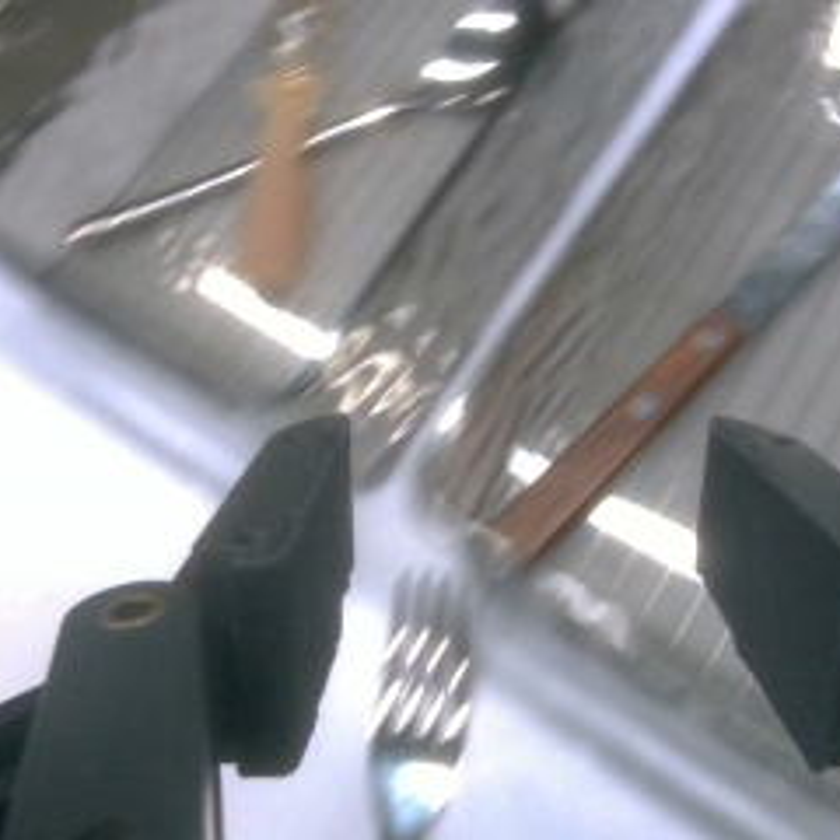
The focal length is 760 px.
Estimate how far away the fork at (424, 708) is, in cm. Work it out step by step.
Real size ~ 2.4 cm
Edge pixels: (380, 702), (466, 715)
Size in the image = sqrt((466 - 380)**2 + (715 - 702)**2) = 87 px
Depth = focal length * real size / size in the image = 760 * 2.4 / 87 = 21.0 cm
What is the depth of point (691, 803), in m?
0.19
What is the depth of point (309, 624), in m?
0.08
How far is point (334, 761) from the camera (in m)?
0.20
